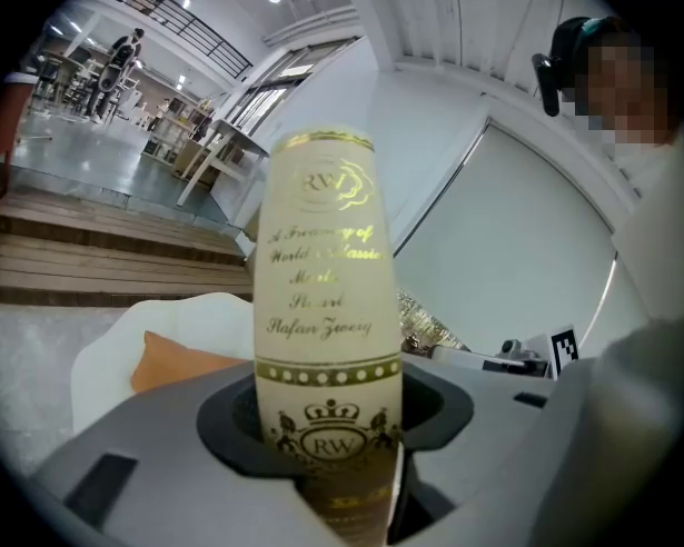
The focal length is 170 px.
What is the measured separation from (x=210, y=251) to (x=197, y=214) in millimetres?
415

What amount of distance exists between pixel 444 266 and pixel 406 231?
375 mm

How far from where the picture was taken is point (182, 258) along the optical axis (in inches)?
34.10

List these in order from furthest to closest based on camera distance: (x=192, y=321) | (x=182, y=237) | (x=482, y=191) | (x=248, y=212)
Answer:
(x=248, y=212) > (x=482, y=191) > (x=182, y=237) > (x=192, y=321)

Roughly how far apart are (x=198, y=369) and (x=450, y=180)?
5.818 feet

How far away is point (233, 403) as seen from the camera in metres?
0.060

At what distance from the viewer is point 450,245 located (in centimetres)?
110.3

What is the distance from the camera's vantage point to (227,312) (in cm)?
51.6

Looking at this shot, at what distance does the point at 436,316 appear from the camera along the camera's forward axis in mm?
1113

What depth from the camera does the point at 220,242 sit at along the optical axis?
1.196 m

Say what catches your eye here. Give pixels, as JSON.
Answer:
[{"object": "seat", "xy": [103, 349]}]

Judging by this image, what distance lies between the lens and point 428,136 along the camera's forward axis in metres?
1.003

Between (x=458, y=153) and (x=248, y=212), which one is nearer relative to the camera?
(x=458, y=153)

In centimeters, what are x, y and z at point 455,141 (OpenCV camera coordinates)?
(84.5, -97.7, 92.4)

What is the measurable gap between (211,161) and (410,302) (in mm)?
1864

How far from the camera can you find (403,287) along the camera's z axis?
1.218 metres

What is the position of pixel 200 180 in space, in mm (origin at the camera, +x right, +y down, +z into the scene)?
(-1808, -1209, 1610)

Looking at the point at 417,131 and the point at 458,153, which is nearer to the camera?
the point at 458,153
